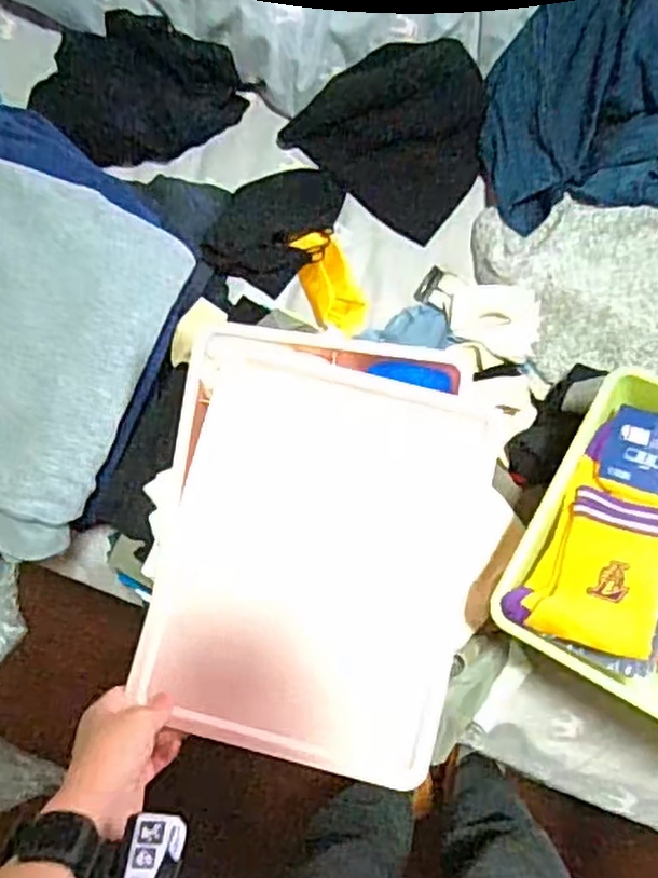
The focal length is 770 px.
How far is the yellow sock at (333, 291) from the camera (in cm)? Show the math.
Opposite edges: (307, 233), (352, 337)
Real size ≈ 12.4 cm
Size in the image = √((352 − 307)² + (337 − 233)²) = 113 px
Depth = focal length × real size / size in the image = 770 × 12.4 / 113 = 84.5 cm
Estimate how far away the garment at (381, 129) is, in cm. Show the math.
Opposite edges: (461, 43), (347, 193)
Real size ≈ 20.7 cm
Size in the image = √((461 − 347)² + (193 − 43)²) = 188 px
Depth = focal length × real size / size in the image = 770 × 20.7 / 188 = 84.8 cm
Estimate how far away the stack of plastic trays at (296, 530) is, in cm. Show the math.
Opposite edges: (372, 344), (290, 762)
Real size ≈ 35.3 cm
Size in the image = √((372 − 290)² + (762 − 344)²) = 426 px
Depth = focal length × real size / size in the image = 770 × 35.3 / 426 = 63.8 cm
